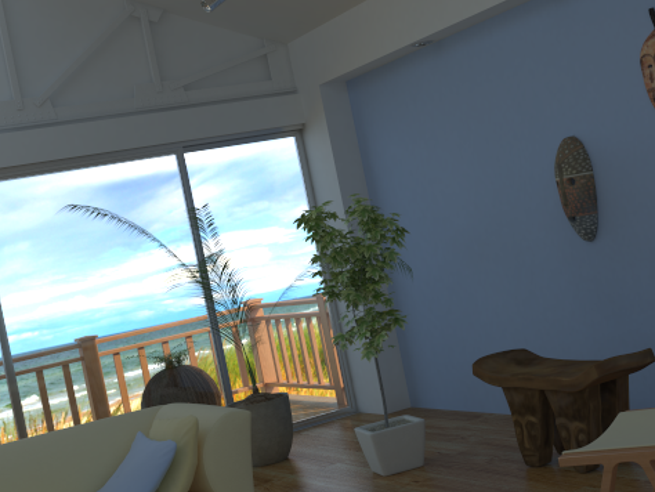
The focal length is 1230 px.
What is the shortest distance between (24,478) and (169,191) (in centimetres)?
321

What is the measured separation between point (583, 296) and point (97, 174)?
321 cm

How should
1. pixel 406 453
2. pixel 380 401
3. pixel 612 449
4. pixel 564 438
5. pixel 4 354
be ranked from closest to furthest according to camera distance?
1. pixel 612 449
2. pixel 564 438
3. pixel 406 453
4. pixel 4 354
5. pixel 380 401

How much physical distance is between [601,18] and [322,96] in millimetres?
2682

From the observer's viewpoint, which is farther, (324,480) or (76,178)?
(76,178)

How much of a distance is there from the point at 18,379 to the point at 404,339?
241 cm

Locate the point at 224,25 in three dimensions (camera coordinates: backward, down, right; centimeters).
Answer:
(-814, -145, -67)

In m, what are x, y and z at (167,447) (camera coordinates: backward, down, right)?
(-4.64, 0.75, -0.59)

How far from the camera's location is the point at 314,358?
27.3ft

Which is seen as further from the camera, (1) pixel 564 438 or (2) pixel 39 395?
(2) pixel 39 395

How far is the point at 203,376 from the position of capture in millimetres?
7934

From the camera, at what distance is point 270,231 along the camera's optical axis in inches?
325

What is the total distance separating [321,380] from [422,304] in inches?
40.1

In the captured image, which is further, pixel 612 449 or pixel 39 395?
pixel 39 395

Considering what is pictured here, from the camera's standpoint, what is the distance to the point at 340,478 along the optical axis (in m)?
6.28

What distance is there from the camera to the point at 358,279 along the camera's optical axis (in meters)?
6.07

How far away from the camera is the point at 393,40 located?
7.07m

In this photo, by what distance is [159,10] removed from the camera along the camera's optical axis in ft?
26.1

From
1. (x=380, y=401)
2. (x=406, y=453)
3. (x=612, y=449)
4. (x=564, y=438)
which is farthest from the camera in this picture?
(x=380, y=401)

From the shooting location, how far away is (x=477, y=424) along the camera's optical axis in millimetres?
6956

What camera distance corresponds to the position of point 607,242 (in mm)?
5979

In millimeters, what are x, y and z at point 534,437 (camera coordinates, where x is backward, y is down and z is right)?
(-5530, 870, 939)

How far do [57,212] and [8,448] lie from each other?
2.75m
